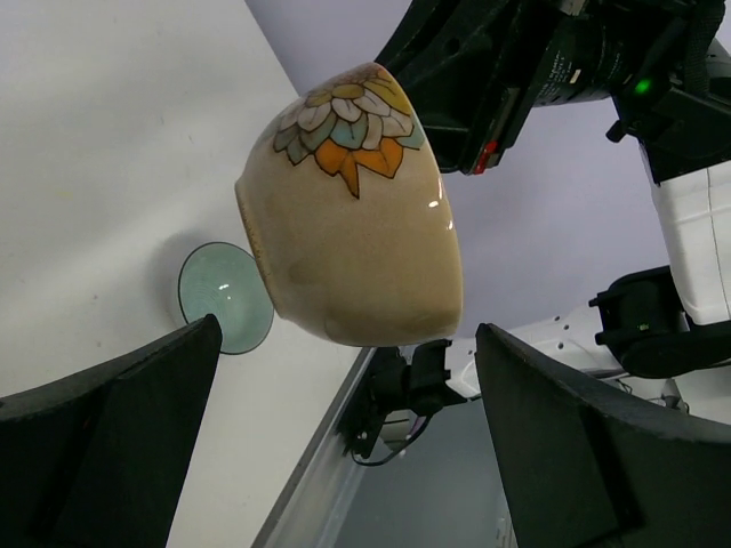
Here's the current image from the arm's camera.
What's the range from the camera to the surface at (313, 309) (centimeters)? Answer in JSON.

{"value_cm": 15.4}

Give the 3D distance separating the surface at (677, 225) and the surface at (401, 143). I need it in centimeters. Answer in JSON.

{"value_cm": 28.9}

the camera and the surface at (444, 252) more than 20 centimetres apart? Answer in JSON.

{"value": false}

How far into the scene is the surface at (594, 457), counting from the camera (centimeters)? Answer in JSON.

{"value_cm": 7.2}

Please compute the straight-line distance between the surface at (158, 461) and the surface at (149, 489). I need it in centimeters. Answer in JSON.

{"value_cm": 0.6}

From where this photo was taken, how far away is the surface at (158, 461) (centimeters)? Answer in JSON.

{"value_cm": 10.7}

What's the distance to the surface at (677, 225) from the camera position (centimeters)? Answer in JSON.

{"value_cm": 32.3}

